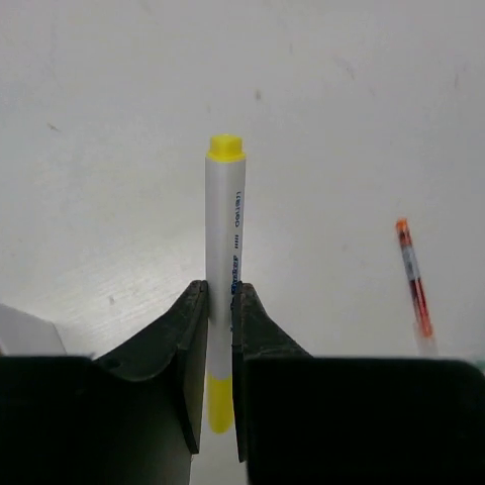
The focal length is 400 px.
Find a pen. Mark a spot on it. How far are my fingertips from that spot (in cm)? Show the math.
Where the fingertips would meet: pixel (222, 291), depth ≈ 14.9 cm
Pen: pixel (424, 328), depth ≈ 36.2 cm
Ahead = object depth - fingertip depth = 36.2 - 14.9 = 21.3 cm
Right of the fingertips ≈ 17.8 cm
Down from the fingertips ≈ 5.9 cm
Distance = √(ahead² + right² + down²) = √(21.3² + 17.8² + 5.9²) = 28.4 cm
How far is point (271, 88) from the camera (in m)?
0.417
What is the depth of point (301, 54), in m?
0.435
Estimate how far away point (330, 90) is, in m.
0.426
